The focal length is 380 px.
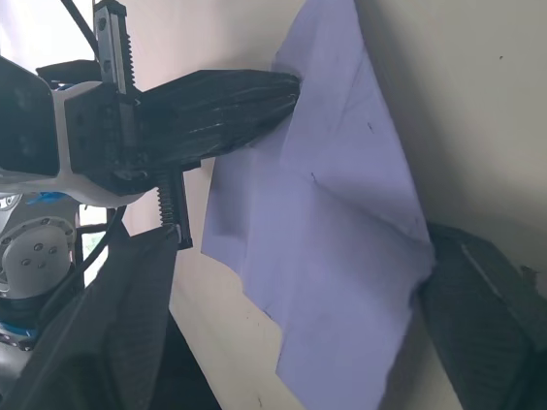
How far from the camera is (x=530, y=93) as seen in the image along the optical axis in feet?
0.25

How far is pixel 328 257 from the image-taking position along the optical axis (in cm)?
10.7

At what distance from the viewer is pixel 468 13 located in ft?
0.27

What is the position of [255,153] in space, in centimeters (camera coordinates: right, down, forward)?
(-0.8, -2.3, 16.6)

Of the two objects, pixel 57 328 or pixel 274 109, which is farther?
pixel 274 109

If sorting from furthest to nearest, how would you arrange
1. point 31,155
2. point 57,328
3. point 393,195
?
1. point 31,155
2. point 393,195
3. point 57,328

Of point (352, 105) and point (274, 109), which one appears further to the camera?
point (274, 109)

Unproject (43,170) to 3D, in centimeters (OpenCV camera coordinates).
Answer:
(-8.4, -1.3, 13.3)

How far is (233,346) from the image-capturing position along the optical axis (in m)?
0.20

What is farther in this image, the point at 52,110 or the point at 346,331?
the point at 52,110

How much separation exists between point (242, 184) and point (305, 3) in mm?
84

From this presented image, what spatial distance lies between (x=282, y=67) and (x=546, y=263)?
0.11 meters

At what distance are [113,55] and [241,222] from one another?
0.308 feet

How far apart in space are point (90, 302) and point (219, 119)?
0.325 ft

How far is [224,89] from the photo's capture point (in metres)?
0.14

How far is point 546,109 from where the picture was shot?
0.241ft

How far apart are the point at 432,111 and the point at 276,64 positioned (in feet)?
0.26

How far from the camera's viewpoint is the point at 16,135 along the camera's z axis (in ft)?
0.40

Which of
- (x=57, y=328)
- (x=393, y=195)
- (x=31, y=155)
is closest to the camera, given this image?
(x=57, y=328)

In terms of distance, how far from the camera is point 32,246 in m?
0.23

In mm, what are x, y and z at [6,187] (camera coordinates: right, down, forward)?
(-95, -6, 129)

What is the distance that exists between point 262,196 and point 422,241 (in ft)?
0.29

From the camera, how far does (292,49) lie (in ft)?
0.45
